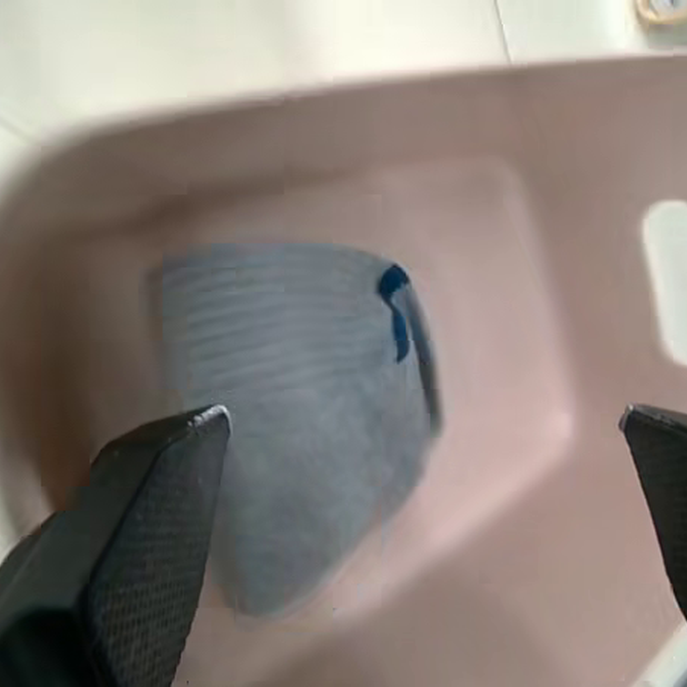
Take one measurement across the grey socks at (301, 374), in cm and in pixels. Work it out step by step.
Real size: about 10.5 cm
Endpoints: (266, 243), (350, 552)
Size in the image = sqrt((350 - 266)^2 + (552 - 243)^2) = 320 px
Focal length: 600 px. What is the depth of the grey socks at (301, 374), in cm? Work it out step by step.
Depth = focal length * real size / size in the image = 600 * 10.5 / 320 = 19.7 cm
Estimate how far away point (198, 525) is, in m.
0.086
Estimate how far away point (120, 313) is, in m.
0.153
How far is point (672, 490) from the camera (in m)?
0.087
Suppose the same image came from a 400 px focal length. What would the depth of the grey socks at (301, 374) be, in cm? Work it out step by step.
Depth = focal length * real size / size in the image = 400 * 10.5 / 320 = 13.1 cm
